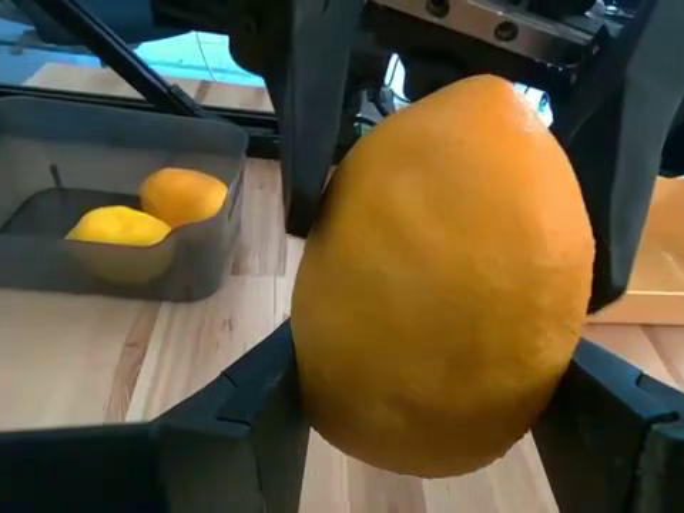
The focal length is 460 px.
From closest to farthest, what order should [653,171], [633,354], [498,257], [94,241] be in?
[498,257]
[653,171]
[94,241]
[633,354]

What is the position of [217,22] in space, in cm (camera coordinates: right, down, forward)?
(-3.5, -6.6, 13.4)

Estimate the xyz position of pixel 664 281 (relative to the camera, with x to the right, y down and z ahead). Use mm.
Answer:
(319, 25, 426)

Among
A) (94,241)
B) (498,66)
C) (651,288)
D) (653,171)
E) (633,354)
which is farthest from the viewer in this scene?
(651,288)

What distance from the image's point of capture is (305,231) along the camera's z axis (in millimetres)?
80

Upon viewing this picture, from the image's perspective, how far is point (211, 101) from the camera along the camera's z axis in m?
0.593

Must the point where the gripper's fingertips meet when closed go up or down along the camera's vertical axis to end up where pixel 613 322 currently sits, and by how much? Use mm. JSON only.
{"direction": "down", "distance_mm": 38}

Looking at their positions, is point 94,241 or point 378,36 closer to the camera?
point 378,36

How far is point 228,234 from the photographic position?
1.162 ft

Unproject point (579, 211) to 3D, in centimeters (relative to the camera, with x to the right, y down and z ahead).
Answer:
(3.8, -0.7, 7.1)

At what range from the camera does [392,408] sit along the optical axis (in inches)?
2.96

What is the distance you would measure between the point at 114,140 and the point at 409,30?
1.160 feet

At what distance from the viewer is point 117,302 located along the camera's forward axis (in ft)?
1.142

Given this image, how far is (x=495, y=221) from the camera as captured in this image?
0.217 ft

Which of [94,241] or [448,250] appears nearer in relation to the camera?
[448,250]

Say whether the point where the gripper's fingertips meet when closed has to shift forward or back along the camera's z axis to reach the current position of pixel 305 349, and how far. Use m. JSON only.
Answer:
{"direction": "back", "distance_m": 0.026}

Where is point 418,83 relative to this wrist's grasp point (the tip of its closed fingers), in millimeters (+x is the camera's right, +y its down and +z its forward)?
(4, -75, 40)

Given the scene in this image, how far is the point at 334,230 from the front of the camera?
7.7 centimetres

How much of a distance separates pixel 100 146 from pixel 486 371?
1.420ft

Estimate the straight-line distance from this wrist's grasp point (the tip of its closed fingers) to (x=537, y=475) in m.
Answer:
0.232

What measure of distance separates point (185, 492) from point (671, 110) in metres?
0.112

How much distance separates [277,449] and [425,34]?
4.62 inches

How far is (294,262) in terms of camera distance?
40.0 centimetres

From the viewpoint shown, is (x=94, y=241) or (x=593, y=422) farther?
(x=94, y=241)

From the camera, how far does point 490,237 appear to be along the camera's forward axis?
6.6 centimetres

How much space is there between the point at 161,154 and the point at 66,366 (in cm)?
19.3

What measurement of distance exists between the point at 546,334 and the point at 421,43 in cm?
10.1
